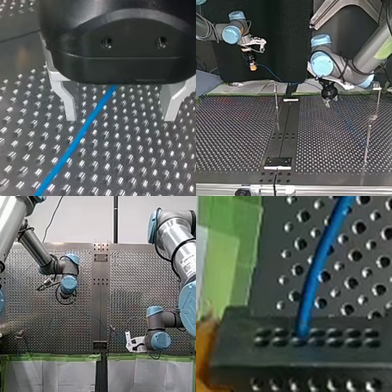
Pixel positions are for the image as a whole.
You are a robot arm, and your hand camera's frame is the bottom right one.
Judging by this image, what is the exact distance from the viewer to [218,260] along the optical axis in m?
0.45

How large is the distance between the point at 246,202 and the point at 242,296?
0.07 meters

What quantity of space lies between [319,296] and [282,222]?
2.30 inches

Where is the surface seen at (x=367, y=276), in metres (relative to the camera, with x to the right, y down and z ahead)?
(0.050, -0.012, 0.406)

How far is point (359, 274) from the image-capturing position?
1.328 ft

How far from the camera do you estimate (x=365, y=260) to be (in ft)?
1.31

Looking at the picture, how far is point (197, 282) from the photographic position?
1.511 feet

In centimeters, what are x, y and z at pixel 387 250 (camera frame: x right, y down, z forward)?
(6.2, -2.9, 39.2)

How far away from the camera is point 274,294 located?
436 millimetres

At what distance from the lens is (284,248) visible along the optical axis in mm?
421

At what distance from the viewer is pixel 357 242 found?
15.67 inches

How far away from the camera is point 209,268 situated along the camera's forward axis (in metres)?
0.45
